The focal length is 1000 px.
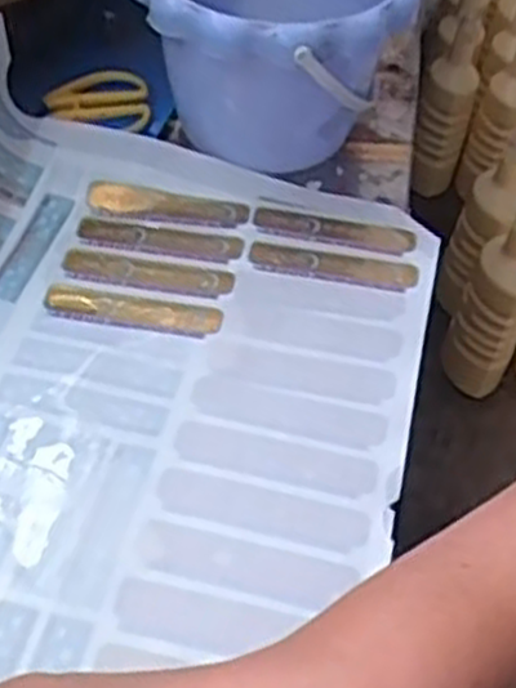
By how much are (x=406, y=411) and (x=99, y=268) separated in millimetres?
183

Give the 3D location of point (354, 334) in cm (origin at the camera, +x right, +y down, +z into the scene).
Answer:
(5.0, -0.5, 52.5)

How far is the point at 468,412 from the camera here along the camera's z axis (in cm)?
122.2

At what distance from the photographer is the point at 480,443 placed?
3.922 ft

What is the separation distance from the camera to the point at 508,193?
1.24 metres

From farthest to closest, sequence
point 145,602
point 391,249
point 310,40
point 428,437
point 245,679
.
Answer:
point 428,437, point 391,249, point 310,40, point 145,602, point 245,679

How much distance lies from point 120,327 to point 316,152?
17.0 centimetres

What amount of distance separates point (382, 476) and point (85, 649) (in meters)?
0.16

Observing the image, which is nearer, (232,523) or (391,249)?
(232,523)

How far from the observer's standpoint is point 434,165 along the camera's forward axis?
5.085 ft

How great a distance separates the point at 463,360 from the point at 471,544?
937 millimetres

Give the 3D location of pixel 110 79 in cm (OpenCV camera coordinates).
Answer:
(-9.4, -16.8, 63.2)

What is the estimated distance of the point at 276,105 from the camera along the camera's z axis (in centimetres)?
55.6

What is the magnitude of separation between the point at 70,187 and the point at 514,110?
963 millimetres

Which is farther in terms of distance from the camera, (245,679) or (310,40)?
(310,40)

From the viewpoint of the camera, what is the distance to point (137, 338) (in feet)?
1.68

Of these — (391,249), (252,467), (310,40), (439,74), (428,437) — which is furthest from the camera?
(439,74)

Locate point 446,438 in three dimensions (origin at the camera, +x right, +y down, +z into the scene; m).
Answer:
(0.224, 0.113, 1.184)

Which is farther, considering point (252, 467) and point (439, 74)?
point (439, 74)

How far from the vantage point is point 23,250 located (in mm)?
550

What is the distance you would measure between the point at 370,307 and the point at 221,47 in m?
0.16

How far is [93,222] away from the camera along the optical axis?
22.36 inches

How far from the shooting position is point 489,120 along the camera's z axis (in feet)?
4.72
